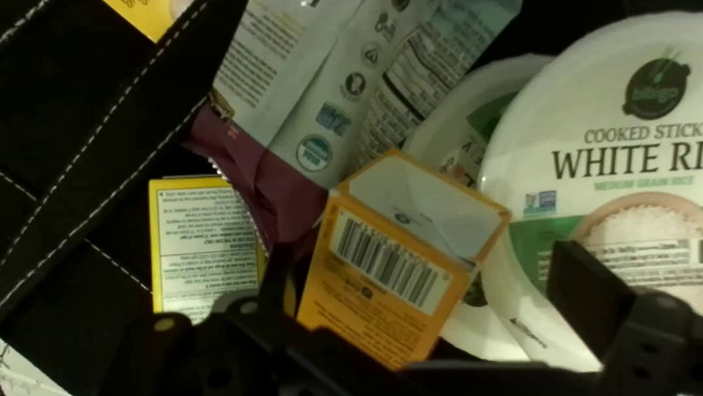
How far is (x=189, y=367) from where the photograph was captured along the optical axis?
106mm

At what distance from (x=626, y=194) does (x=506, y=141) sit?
51 millimetres

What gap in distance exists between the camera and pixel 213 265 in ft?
0.65

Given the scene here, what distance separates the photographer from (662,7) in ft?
0.74

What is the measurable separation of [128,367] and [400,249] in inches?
3.39

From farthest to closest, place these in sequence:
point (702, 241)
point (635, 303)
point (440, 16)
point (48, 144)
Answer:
point (48, 144) > point (702, 241) > point (440, 16) > point (635, 303)

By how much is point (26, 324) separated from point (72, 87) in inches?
4.71

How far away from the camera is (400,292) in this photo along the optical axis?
0.516 feet

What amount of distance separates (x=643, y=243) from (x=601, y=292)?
7.2cm

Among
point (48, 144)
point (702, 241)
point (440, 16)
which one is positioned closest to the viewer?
point (440, 16)

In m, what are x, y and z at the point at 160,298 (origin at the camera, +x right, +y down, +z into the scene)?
(-0.079, 0.041, 0.194)

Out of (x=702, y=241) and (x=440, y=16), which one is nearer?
(x=440, y=16)

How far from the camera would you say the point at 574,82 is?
0.17 meters

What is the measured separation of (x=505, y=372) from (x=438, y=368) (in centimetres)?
1.3

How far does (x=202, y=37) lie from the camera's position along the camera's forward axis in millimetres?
198

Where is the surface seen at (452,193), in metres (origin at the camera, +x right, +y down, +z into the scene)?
(0.034, -0.002, 0.161)

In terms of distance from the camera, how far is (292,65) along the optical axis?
0.16 metres

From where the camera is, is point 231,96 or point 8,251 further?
point 8,251

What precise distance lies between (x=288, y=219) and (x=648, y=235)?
13.8 cm

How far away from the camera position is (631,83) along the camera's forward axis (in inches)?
6.87

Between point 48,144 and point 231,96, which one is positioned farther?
point 48,144

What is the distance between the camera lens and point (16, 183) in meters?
0.21

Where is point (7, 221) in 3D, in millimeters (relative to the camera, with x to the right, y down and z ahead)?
(-158, 11, 213)
